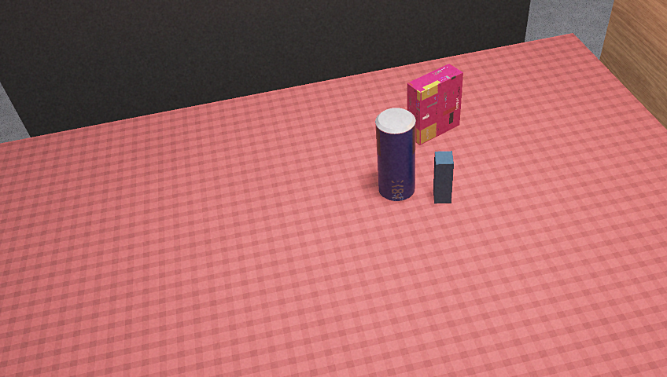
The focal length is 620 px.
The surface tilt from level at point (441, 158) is 0°.
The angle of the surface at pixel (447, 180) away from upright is 0°.
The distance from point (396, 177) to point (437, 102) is 16.0 centimeters.
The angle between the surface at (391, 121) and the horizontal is 0°.
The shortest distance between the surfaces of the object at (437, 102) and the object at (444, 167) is 10.3 centimeters.
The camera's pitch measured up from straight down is 46°.
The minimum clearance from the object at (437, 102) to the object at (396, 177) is 7.9 centimeters.
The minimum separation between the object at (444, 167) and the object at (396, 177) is 2.6 centimeters.
